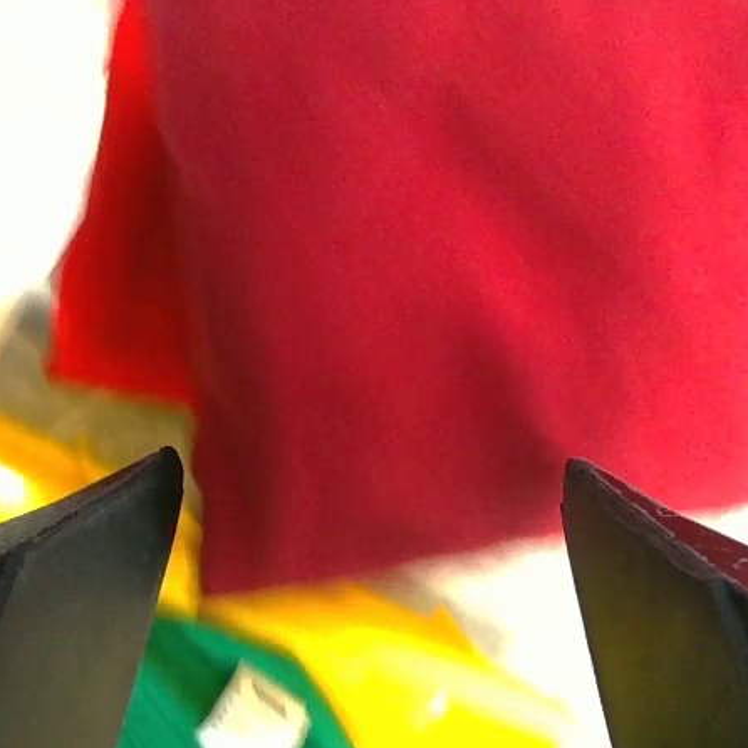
The red cloth at pixel (441, 242) is how far from the camera?
[A] 0.372 m
[B] 0.088 m
[C] 0.181 m
C
State whether the red cloth at pixel (441, 242) appears left or right of the gripper.
[A] right
[B] left
A
